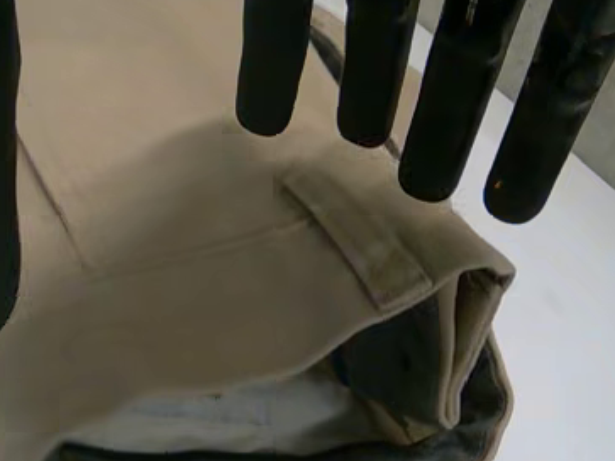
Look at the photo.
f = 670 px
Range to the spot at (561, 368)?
36.6 cm
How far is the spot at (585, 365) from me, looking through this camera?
38.3 cm
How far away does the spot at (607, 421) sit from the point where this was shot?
34.7 cm
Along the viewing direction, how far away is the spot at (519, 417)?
31.0 cm
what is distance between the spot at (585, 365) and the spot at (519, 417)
9.4 cm
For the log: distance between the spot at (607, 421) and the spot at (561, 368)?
3.5 cm
